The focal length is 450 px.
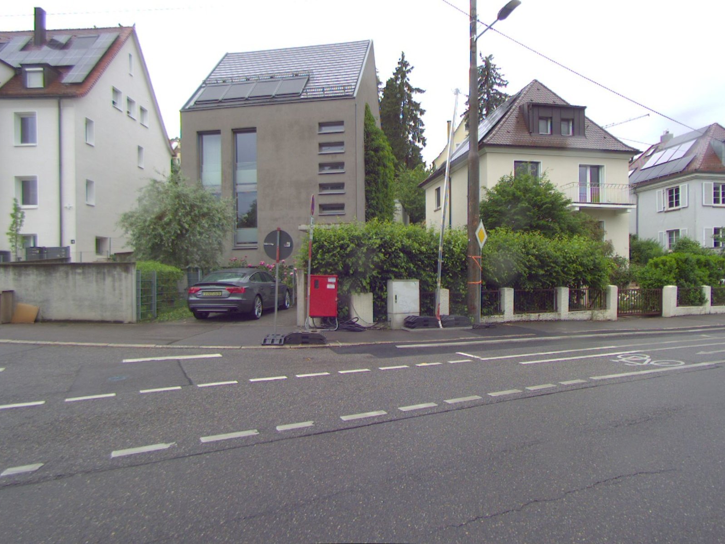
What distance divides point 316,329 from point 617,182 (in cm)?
2310

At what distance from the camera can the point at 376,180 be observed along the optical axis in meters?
21.1

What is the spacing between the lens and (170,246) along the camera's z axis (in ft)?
49.6

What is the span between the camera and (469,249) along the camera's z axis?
12.5 meters

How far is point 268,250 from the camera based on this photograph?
9.03m

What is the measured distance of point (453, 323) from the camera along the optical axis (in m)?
11.6

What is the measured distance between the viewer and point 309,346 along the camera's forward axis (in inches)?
335

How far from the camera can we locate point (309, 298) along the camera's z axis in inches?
422

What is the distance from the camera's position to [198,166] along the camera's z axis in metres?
19.9

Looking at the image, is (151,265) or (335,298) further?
(151,265)

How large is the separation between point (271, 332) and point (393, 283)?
3.65 meters

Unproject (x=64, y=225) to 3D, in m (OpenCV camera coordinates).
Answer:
(-14.60, -2.19, 22.00)

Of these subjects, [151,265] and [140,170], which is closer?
[151,265]

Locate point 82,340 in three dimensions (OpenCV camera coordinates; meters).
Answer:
(-5.26, 1.23, 8.41)

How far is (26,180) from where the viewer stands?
80.9ft

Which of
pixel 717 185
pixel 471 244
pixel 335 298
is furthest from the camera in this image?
pixel 717 185

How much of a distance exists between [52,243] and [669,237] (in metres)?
39.5

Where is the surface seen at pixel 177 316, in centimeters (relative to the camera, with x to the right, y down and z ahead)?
(-516, 120, 1246)

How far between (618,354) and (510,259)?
533 centimetres

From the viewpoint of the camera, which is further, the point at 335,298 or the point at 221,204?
the point at 221,204

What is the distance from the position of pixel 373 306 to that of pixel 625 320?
8.70m

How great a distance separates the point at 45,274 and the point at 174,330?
4.70 meters

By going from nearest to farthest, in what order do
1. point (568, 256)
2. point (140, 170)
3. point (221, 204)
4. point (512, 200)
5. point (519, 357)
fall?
point (519, 357) < point (568, 256) < point (221, 204) < point (512, 200) < point (140, 170)
